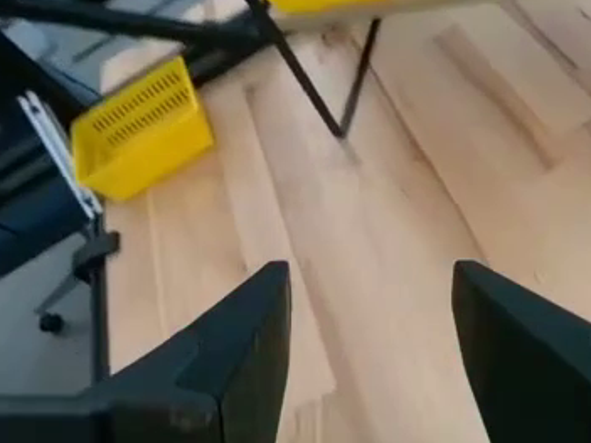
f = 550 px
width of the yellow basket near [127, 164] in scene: 15.6 centimeters.
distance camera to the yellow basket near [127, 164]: 55.7 centimeters.
